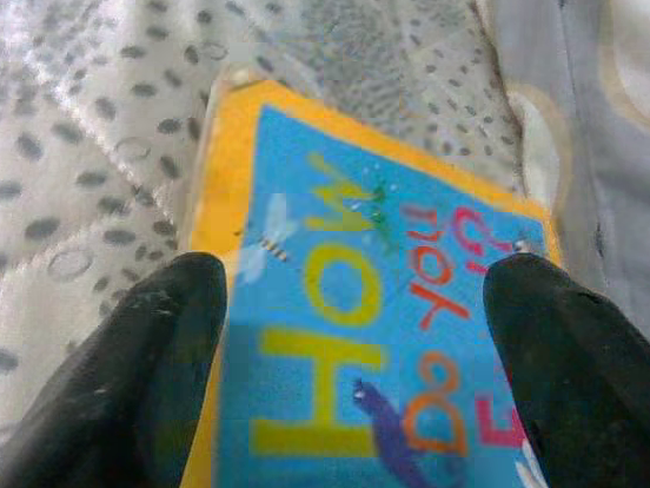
Quick one: depth of the spot at 529,212? No need to be exact.
=> About 22 cm.
Which is closest to the camera between the spot at 438,178 and the spot at 410,394?
=> The spot at 410,394.
Straight-line distance, the spot at 51,118 to the spot at 438,178? No need to be exact.
=> About 14 cm.
Would you say the spot at 370,27 is behind the spot at 400,331, depth-wise, from the camera's view?
=> Yes.
how far apart the spot at 410,394 and the spot at 529,212
No need to be exact.
=> About 12 cm.
